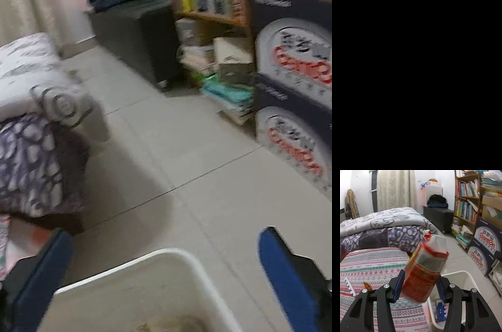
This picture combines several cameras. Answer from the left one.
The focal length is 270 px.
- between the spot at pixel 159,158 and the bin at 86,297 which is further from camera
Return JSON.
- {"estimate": "spot at pixel 159,158"}
